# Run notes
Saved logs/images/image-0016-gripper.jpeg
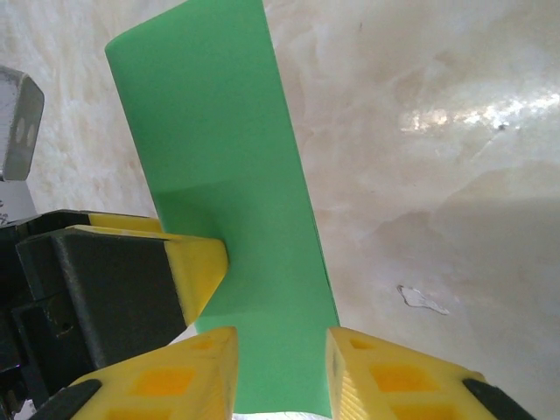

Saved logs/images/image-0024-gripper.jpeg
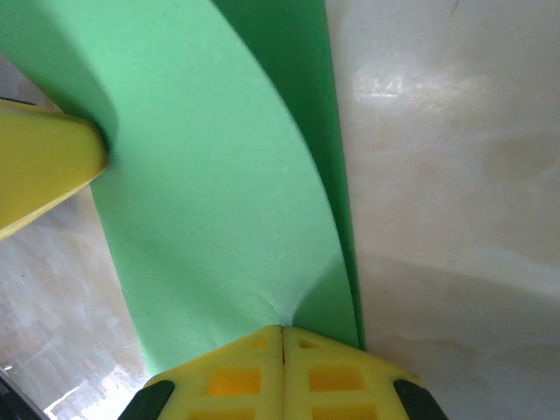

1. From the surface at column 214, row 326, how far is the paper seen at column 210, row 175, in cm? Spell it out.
Five centimetres
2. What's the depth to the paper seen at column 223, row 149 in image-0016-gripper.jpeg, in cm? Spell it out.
Fifteen centimetres
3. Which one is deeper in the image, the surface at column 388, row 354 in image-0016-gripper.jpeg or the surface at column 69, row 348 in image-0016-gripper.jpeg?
The surface at column 69, row 348 in image-0016-gripper.jpeg
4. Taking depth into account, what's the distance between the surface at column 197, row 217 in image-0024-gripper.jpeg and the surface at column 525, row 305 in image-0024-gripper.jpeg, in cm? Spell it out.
Seven centimetres
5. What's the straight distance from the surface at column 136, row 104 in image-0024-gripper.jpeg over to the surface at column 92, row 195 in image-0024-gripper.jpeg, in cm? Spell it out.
Five centimetres
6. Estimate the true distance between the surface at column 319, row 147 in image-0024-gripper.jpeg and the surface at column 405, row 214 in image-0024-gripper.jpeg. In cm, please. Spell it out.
Two centimetres
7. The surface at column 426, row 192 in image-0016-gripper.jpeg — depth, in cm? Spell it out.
Ten centimetres
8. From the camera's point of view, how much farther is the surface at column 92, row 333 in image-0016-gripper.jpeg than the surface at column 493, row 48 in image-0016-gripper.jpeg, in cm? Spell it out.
Four centimetres
